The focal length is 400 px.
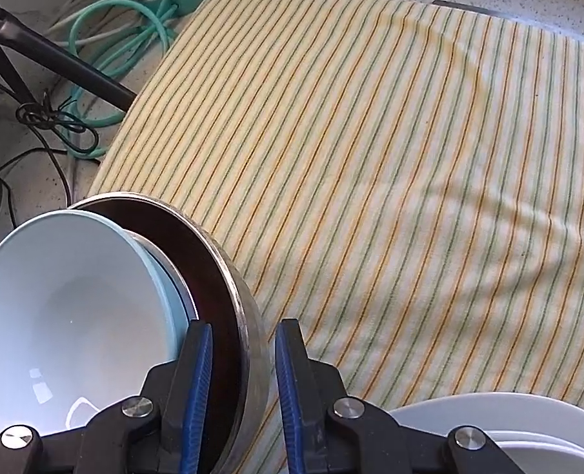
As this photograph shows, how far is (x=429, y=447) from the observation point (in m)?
0.071

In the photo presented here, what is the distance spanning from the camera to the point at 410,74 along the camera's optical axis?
217 millimetres

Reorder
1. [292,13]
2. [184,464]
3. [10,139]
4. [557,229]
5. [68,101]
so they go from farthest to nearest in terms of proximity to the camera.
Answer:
[10,139] > [68,101] > [292,13] > [557,229] > [184,464]

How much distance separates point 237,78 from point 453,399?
8.91 inches

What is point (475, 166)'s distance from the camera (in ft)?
0.611

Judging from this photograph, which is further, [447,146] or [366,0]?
[366,0]

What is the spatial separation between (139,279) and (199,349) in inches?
2.04

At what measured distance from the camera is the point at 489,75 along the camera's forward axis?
20.1cm

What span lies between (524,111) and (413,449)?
19.4 centimetres

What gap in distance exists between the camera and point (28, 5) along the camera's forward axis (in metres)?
0.317

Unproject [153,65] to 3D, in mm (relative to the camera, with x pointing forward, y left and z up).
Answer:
(335, 127, 163)

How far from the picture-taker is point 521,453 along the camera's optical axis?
0.103 m

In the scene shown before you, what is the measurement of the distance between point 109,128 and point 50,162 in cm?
8.0

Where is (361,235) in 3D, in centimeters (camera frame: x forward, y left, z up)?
(19.3, -3.4, 0.1)

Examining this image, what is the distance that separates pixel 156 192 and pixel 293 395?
0.600 feet

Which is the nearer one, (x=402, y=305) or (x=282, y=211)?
(x=402, y=305)

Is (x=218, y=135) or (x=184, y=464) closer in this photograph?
(x=184, y=464)

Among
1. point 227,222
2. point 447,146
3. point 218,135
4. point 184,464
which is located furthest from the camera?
point 218,135

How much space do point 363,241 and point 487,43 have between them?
15.5 centimetres

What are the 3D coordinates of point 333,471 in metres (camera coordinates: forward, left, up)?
(0.066, -0.009, -0.044)

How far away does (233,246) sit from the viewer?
212 mm

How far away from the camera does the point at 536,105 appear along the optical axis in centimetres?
18.8

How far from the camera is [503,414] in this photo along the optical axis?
12.7 cm
